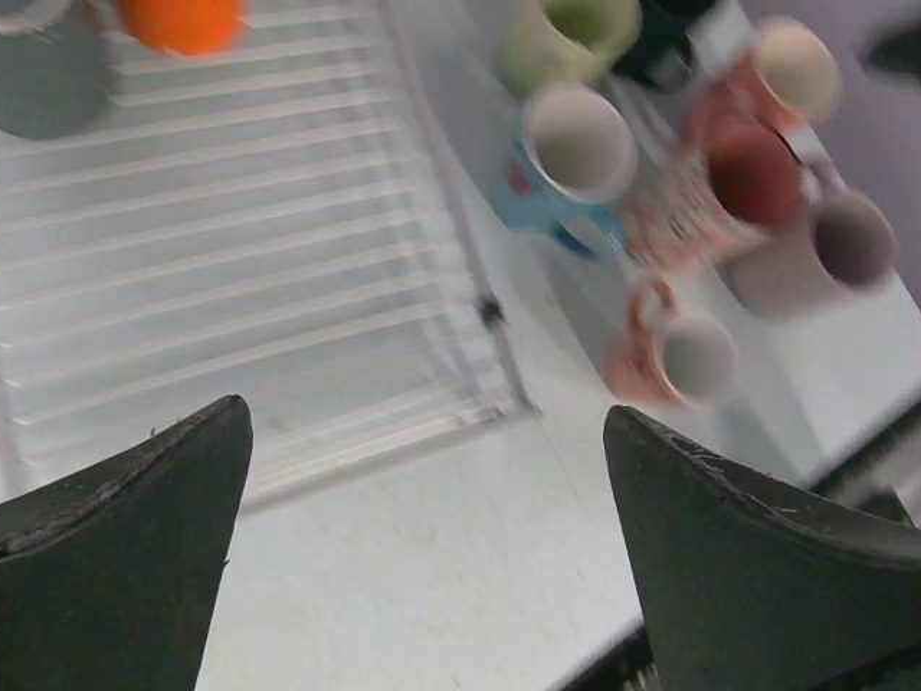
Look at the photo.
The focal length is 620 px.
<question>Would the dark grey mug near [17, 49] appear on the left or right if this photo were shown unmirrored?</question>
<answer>left</answer>
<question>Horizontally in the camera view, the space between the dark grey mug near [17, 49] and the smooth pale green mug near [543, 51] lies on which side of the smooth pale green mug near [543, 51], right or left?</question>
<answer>left</answer>
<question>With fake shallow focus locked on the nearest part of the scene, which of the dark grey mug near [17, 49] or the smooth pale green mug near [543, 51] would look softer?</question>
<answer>the smooth pale green mug</answer>
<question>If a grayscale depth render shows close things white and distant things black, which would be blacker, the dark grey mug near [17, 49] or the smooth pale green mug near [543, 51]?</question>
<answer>the smooth pale green mug</answer>
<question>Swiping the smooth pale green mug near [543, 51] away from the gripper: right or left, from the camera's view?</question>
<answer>right</answer>
